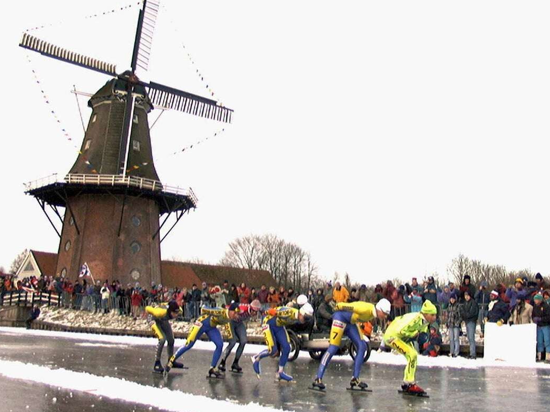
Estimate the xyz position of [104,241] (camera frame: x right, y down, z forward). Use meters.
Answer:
(-11.10, 2.30, 42.28)

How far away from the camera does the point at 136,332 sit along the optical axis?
30.2 meters

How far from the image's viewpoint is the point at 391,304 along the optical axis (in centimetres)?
2186

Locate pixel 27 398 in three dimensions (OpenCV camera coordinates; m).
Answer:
(-3.52, 2.74, 9.23)

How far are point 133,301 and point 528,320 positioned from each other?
1912 centimetres

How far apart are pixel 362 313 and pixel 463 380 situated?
325cm

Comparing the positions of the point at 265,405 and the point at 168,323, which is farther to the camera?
the point at 168,323

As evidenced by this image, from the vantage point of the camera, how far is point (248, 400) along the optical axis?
9.83 m

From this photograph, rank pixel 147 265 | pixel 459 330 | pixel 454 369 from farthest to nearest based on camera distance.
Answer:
1. pixel 147 265
2. pixel 459 330
3. pixel 454 369

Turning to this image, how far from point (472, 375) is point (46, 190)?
35729mm

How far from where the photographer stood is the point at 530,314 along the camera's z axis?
1864 centimetres

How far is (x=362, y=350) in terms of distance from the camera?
11529 mm

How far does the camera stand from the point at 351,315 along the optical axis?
1193 cm

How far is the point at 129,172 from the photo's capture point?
43.9 m

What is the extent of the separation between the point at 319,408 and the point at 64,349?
11625 mm

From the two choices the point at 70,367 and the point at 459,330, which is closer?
the point at 70,367

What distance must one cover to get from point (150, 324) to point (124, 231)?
1385 centimetres

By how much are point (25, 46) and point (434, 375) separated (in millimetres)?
40772

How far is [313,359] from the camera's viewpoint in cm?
1847

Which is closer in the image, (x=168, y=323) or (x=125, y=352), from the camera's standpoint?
(x=168, y=323)

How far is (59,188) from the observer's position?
4291 cm

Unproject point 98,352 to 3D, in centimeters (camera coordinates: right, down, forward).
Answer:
(-496, 411, 1822)

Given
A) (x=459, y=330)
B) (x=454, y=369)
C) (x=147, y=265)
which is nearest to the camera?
(x=454, y=369)
